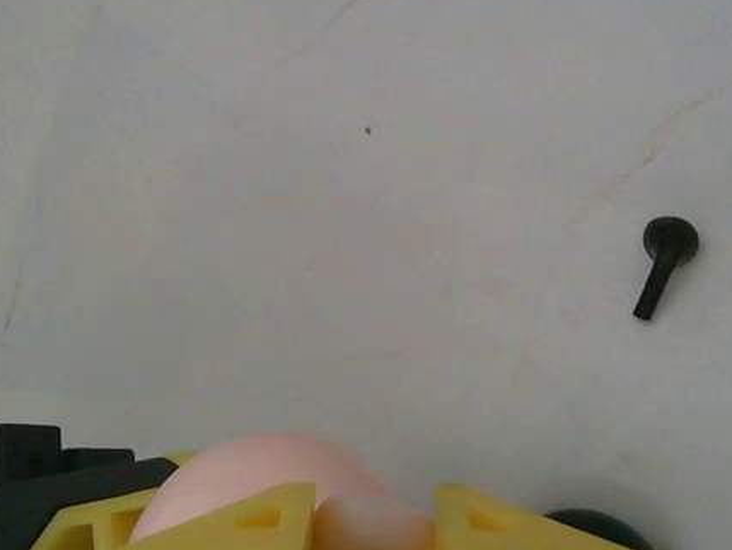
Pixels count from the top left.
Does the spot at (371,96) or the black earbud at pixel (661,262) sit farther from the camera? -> The spot at (371,96)
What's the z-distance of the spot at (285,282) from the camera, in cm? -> 29.5 cm
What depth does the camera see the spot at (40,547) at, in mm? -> 132 mm
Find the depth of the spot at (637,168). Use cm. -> 22.0 cm
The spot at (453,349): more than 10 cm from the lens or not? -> Yep
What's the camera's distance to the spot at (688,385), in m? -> 0.198 m
